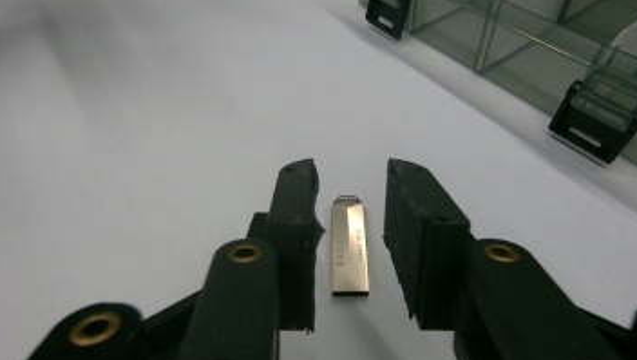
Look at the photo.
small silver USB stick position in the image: x=350, y=245
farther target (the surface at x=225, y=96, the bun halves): not visible
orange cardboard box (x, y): orange cardboard box not found
